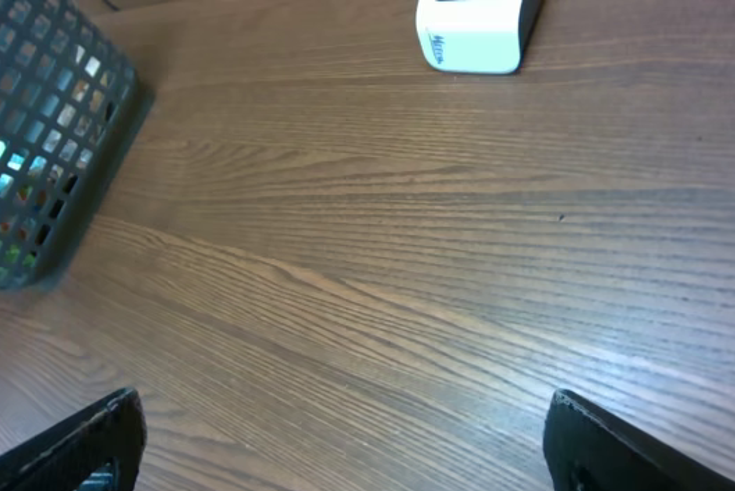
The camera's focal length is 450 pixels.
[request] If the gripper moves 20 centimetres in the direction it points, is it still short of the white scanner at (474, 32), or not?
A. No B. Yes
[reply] B
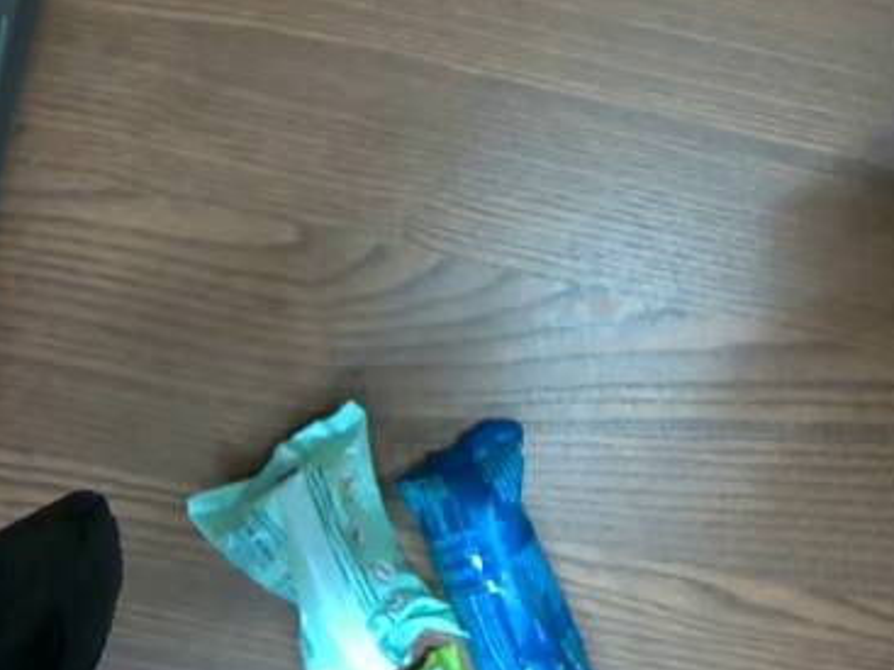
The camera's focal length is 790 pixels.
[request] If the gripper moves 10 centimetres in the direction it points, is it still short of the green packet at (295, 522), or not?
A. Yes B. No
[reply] A
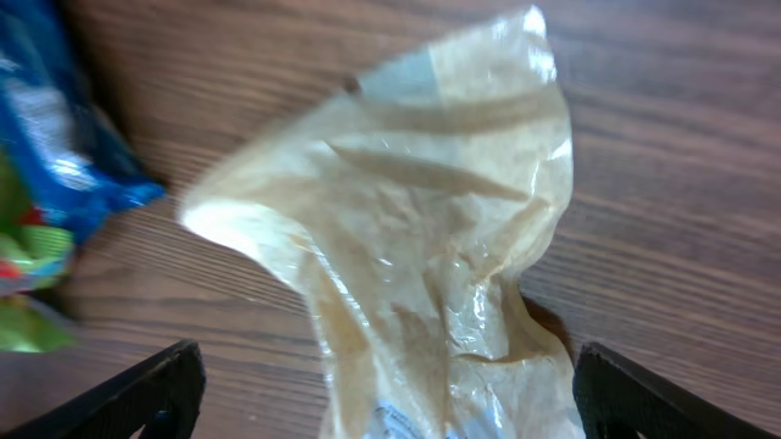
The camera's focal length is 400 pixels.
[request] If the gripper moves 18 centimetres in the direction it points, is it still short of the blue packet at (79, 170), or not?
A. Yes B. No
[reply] B
